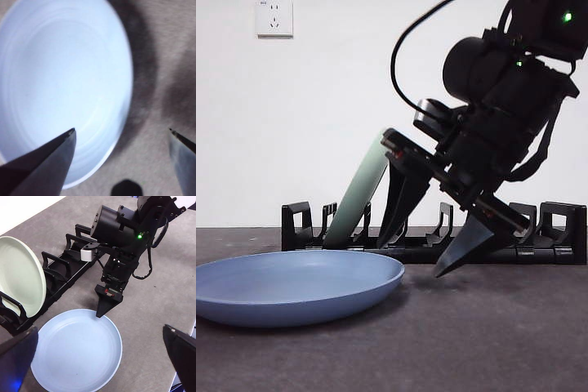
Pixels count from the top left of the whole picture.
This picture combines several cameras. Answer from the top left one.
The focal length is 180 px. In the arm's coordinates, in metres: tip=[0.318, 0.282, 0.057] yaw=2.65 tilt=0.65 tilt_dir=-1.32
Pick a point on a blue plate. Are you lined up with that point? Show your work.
Blue plate: pixel (52, 81)
Spot straight below the gripper: (146, 135)
Error right in the image ≈ -0.109 m
Error up in the image ≈ 0.053 m
Image right, in the arm's axes = (cos(yaw), sin(yaw)) = (cos(2.65), sin(2.65)) = (-0.882, 0.472)
Image up, in the arm's axes = (-sin(yaw), cos(yaw)) = (-0.472, -0.882)
Move = error right × image right + error up × image up = -0.109 × (-0.882, 0.472) + 0.053 × (-0.472, -0.882) = (0.071, -0.098) m
New position = tip + move = (0.318, 0.282) + (0.071, -0.098) = (0.389, 0.184) m
Length of the move = √(0.071² + (-0.098)²) = 0.121 m
Lined up (within 0.02 m)? 0.121 ≥ 0.02, so no
